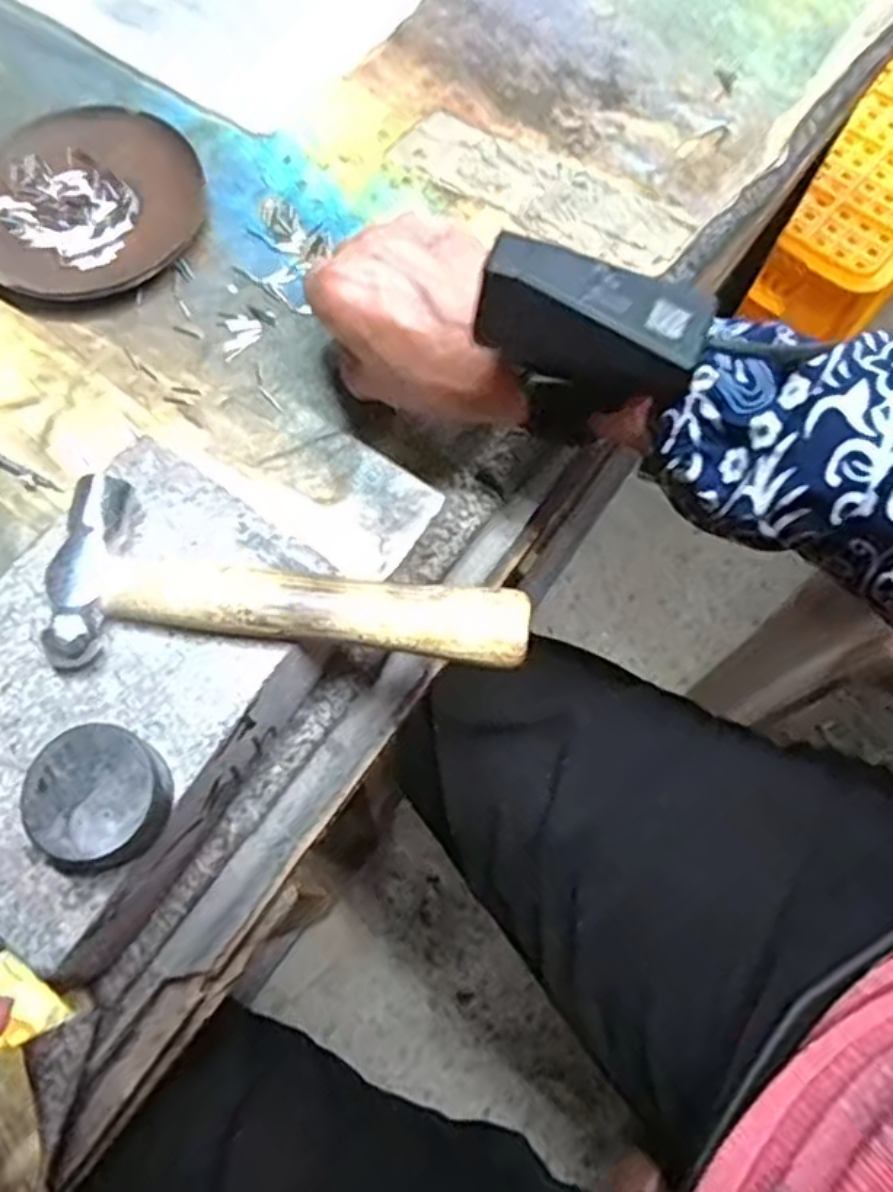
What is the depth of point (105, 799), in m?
0.24
